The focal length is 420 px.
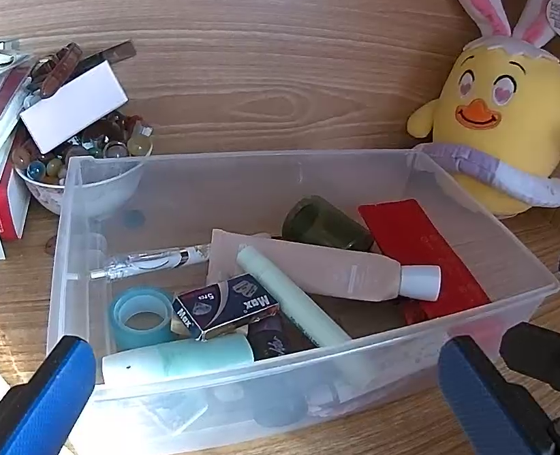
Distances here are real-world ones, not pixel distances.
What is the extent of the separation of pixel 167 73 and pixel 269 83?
0.309ft

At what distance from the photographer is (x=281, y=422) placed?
0.603 ft

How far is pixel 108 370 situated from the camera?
6.73 inches

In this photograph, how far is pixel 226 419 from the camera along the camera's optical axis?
162 millimetres

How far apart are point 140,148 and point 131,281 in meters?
0.10

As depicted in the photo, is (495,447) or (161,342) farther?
(161,342)

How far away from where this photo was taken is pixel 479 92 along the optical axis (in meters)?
0.34

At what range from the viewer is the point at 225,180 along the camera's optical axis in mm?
270

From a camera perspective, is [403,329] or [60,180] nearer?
[403,329]

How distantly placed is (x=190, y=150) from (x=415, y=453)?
311 millimetres

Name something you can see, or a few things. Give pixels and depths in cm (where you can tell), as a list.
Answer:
- tape roll [140, 319]: 22.3 cm
- clear plastic bin [533, 289]
- red flat pack [424, 250]: 28.1 cm
- pink tube [323, 269]: 24.8 cm
- yellow chick plush [505, 136]: 32.6 cm
- dark green jar [326, 225]: 27.4 cm

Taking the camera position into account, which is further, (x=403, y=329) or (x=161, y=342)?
(x=161, y=342)

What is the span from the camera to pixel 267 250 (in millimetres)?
255

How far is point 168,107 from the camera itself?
35.0cm

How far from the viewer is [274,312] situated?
0.22 m

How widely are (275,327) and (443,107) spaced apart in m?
0.30

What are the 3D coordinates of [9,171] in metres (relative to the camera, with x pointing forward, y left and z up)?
(0.247, 0.188, 0.038)

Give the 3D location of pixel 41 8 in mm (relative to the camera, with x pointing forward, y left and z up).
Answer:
(259, 186, 173)
